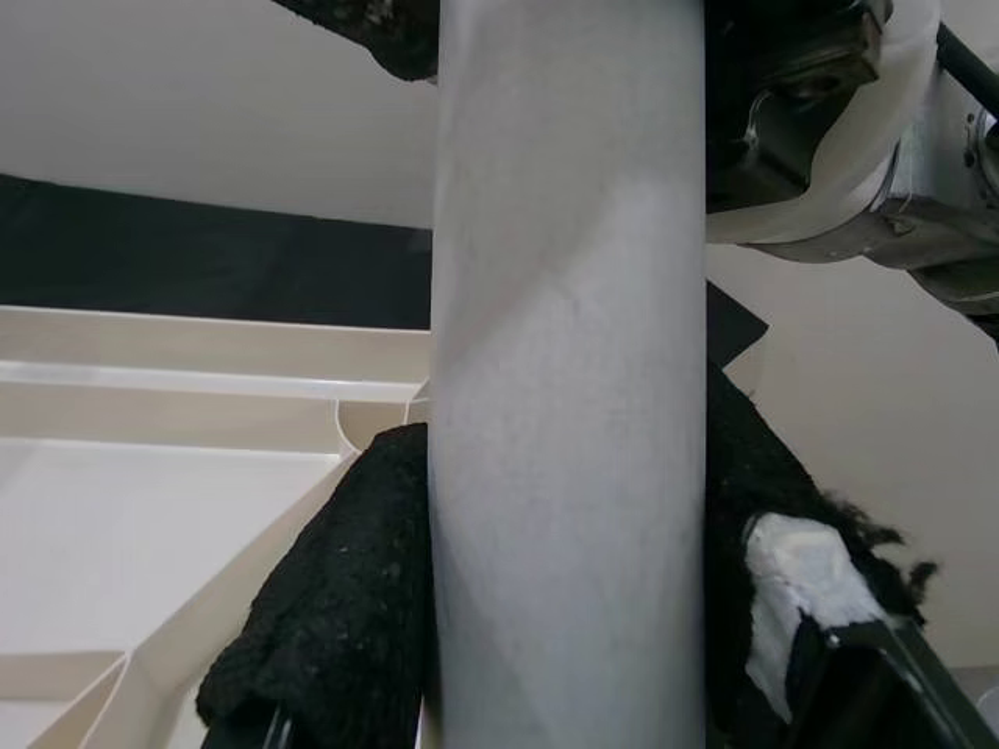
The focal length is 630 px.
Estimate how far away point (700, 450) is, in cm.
7.0
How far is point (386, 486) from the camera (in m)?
0.07
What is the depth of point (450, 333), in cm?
7.4
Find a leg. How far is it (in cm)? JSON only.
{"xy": [570, 392], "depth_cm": 6.6}
